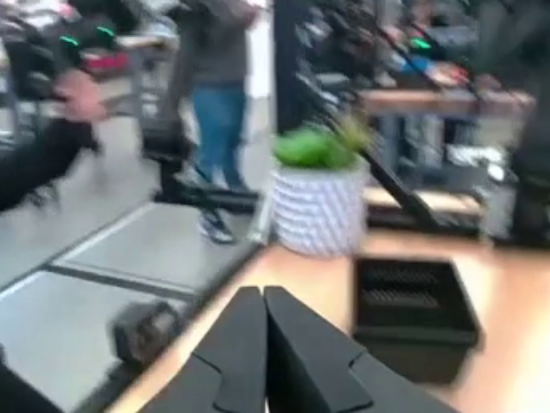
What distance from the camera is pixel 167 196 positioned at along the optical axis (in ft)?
3.313

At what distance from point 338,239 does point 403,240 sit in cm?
11.3

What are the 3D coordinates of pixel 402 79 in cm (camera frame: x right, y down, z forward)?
(53.5, -54.3, 230.6)

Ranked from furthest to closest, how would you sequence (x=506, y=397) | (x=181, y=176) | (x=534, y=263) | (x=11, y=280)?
(x=11, y=280), (x=181, y=176), (x=534, y=263), (x=506, y=397)

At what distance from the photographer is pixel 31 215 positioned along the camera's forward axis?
11.087 feet

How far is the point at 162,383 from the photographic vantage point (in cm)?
50.0

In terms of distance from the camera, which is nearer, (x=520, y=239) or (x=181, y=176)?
(x=520, y=239)

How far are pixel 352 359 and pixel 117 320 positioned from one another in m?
0.472

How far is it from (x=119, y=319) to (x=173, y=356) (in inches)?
3.00

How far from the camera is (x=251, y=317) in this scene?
8.9 centimetres

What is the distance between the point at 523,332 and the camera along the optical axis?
575 millimetres

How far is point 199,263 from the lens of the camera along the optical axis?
2.645 m

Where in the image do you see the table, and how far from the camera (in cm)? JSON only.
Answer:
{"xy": [203, 364], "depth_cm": 7.0}

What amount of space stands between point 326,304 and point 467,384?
0.189 metres

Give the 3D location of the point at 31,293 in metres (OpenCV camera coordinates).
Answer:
(-1.198, 0.426, 2.410)

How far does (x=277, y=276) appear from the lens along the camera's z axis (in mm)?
707

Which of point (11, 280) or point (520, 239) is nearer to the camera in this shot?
point (520, 239)

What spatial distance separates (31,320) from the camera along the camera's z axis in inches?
85.64
